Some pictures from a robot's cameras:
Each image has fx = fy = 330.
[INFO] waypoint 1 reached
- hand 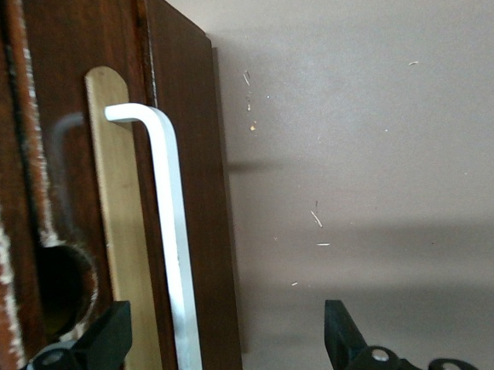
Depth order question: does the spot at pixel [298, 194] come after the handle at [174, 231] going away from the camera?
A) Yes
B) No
A)
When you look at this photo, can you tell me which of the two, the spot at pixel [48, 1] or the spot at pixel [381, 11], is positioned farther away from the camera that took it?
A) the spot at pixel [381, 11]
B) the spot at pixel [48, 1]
A)
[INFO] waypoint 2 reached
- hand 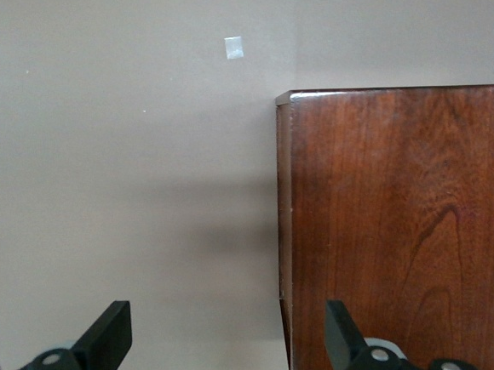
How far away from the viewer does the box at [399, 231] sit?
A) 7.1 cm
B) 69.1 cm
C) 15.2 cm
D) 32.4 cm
D)
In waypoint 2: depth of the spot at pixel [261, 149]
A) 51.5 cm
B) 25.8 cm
A)
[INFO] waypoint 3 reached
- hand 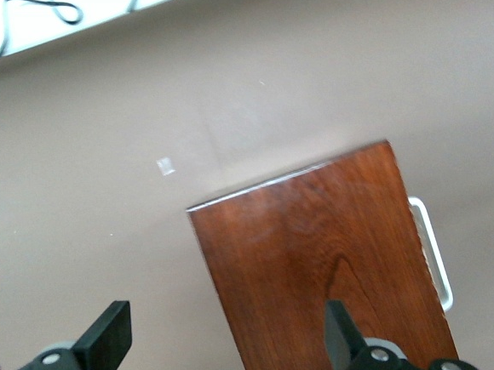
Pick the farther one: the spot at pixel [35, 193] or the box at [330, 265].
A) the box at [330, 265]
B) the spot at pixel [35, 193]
B)
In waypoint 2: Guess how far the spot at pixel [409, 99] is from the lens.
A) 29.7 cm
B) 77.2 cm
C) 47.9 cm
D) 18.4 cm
A)
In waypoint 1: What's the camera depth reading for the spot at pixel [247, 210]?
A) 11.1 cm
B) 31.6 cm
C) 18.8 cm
B)
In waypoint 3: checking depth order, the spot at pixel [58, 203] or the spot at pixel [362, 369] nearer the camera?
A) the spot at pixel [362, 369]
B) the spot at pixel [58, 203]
A)
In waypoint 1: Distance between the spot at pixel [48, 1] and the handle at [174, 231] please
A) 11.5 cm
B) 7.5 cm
A)
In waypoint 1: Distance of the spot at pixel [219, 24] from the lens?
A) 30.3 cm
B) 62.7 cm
A)
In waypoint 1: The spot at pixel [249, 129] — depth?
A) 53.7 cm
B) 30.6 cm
B)
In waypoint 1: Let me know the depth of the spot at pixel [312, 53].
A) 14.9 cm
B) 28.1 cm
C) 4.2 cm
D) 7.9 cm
B)
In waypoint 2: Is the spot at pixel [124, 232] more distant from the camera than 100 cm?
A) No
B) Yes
A)
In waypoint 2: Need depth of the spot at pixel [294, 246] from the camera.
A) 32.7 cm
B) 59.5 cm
A)
